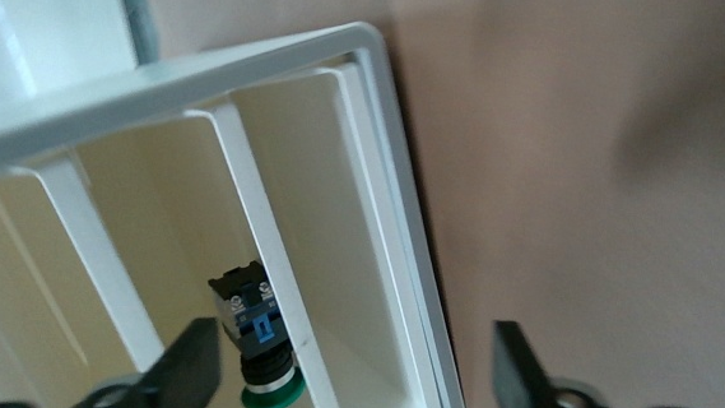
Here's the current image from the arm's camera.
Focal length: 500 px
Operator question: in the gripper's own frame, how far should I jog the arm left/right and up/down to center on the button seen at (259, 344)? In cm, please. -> left: 5.7 cm and down: 4.2 cm
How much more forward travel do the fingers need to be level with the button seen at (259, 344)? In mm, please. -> 93 mm
